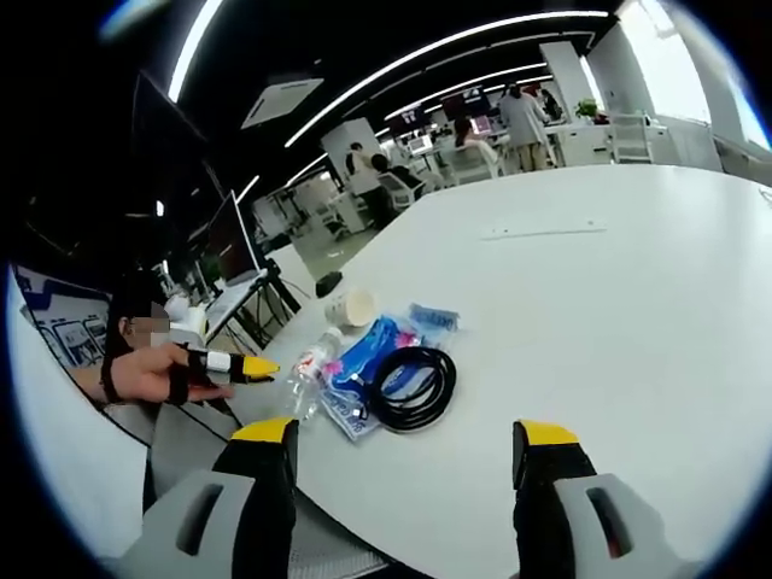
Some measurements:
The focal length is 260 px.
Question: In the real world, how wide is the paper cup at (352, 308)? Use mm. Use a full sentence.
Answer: The breadth of the paper cup at (352, 308) is about 62 millimeters.

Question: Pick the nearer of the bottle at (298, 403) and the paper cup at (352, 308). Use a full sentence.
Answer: In the depth comparison of the bottle at (298, 403) and the paper cup at (352, 308), the closer one is the bottle.

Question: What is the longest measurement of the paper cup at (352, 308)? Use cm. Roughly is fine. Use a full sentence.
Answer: At full length, the paper cup at (352, 308) measures close to 9 centimeters.

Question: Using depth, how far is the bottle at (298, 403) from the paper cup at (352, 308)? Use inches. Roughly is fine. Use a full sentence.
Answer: The direct distance between the bottle at (298, 403) and the paper cup at (352, 308) works out to 8 inches.

